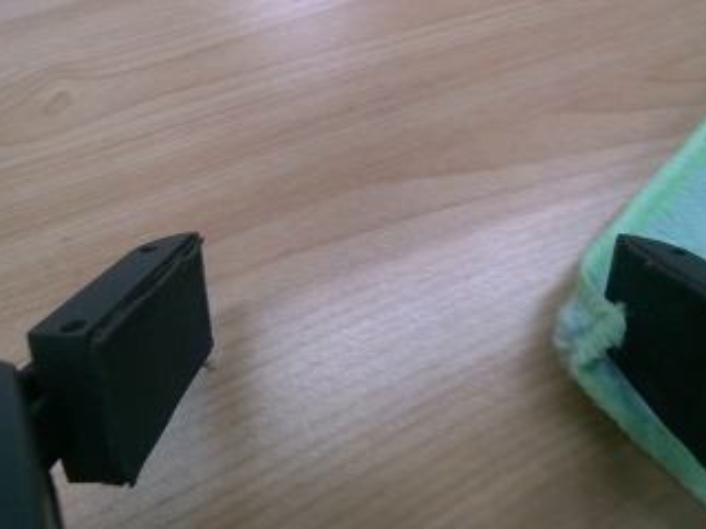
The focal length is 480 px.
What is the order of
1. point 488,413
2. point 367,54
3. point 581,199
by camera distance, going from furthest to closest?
point 367,54
point 581,199
point 488,413

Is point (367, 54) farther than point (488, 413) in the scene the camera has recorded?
Yes

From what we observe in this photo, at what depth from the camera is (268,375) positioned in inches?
4.32

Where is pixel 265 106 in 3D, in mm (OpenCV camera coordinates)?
(-25, -46, 140)

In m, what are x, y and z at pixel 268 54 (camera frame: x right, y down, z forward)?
(-0.026, -0.065, 0.148)

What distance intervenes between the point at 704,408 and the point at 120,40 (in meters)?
0.175

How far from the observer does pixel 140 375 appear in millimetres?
73

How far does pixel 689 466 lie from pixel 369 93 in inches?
4.70

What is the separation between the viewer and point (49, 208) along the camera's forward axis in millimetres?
128

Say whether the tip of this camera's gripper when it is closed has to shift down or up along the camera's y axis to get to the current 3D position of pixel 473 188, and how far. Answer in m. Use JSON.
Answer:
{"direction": "up", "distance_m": 0.023}

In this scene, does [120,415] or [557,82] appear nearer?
[120,415]

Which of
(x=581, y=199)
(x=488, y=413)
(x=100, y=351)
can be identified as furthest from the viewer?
(x=581, y=199)

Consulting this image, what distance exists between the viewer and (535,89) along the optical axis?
142 mm

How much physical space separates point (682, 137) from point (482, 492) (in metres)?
0.114

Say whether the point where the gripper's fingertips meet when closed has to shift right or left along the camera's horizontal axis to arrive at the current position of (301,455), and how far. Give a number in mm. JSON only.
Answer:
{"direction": "left", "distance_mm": 26}

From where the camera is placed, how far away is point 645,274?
0.082 metres

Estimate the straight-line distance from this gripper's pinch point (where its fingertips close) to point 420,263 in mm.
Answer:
9

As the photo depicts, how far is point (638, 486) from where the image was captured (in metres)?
0.099

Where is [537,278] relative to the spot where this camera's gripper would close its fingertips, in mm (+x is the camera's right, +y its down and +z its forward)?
(31, 2, 7)

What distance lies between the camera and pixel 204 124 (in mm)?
138

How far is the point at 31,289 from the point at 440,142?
0.111 meters

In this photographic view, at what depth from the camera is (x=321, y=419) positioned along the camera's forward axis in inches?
4.16

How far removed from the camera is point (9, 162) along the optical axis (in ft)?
0.439

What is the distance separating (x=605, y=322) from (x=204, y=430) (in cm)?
8.6

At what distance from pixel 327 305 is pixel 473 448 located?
46 mm

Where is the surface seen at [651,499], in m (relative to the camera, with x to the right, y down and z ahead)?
(0.063, 0.050, 0.097)

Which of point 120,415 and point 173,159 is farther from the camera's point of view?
point 173,159
